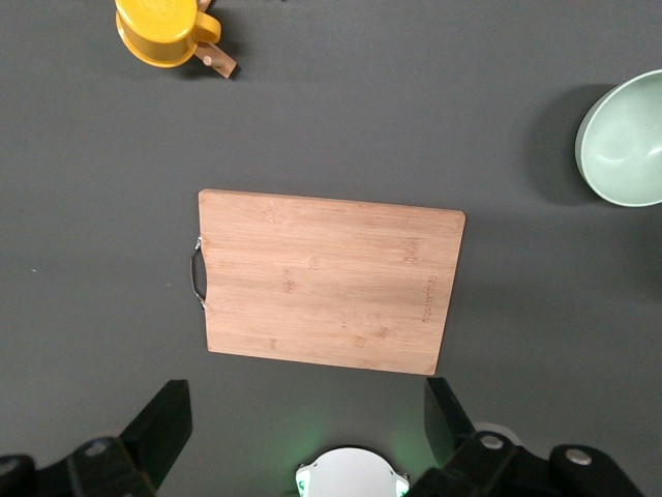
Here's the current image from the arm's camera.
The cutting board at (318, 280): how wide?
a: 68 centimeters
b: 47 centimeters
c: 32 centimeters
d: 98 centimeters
c: 32 centimeters
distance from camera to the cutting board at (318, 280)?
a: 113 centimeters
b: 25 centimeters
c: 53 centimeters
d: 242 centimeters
c: 53 centimeters
